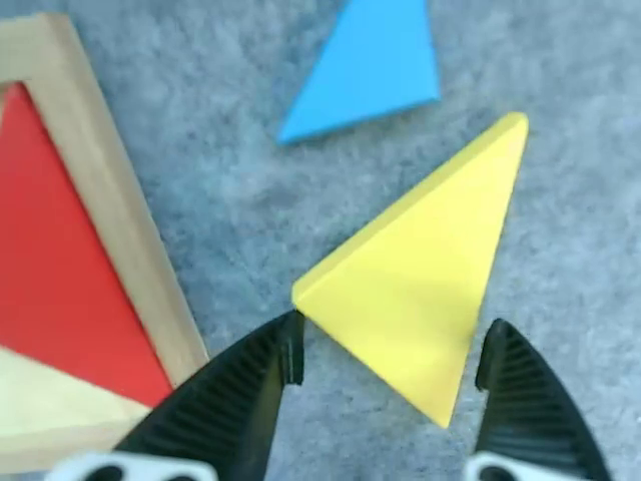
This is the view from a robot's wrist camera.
The depth at the yellow triangle at [421, 266] is 108 millimetres.
The distance between the lens and the blue triangle at [373, 65] is 86 millimetres.
The estimated depth of the point at [626, 52] from the camera is 95 millimetres.
The straight-line distance between the yellow triangle at [421, 266] and the blue triangle at [373, 65] is 47 millimetres.
The point at [414, 260] and the point at [626, 52] sit about 63 millimetres from each other.
